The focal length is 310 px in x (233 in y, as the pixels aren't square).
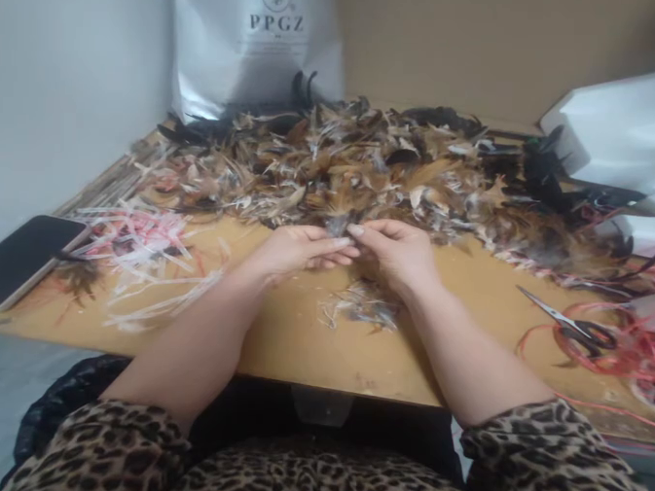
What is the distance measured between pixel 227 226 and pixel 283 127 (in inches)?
9.36

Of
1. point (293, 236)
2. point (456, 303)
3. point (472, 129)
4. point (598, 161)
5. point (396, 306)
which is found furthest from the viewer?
point (472, 129)

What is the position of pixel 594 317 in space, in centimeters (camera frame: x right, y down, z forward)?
(35.4, 12.9, 42.2)

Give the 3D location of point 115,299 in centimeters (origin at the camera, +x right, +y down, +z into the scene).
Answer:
(-24.7, 8.3, 33.5)

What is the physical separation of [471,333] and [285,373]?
19.4cm

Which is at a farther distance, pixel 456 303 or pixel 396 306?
pixel 396 306

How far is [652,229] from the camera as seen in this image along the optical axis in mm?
476

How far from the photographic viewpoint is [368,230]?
1.070ft

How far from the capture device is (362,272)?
41.2cm

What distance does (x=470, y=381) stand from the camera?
268 millimetres

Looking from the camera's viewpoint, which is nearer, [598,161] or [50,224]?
[50,224]

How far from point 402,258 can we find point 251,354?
214mm

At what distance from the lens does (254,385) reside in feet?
1.810

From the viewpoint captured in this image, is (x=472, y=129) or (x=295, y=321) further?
(x=472, y=129)

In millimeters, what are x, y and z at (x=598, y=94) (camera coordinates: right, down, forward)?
(518, -381, 680)

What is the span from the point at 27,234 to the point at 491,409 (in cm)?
57.9

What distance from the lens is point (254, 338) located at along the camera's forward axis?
333mm

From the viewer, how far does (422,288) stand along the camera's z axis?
0.304 metres

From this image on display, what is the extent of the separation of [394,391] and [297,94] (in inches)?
24.11

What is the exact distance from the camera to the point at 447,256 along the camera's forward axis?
473mm

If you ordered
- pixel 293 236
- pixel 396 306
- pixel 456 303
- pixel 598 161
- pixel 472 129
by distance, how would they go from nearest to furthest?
pixel 456 303 → pixel 293 236 → pixel 396 306 → pixel 598 161 → pixel 472 129

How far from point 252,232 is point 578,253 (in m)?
0.442

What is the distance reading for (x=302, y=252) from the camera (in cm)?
32.0
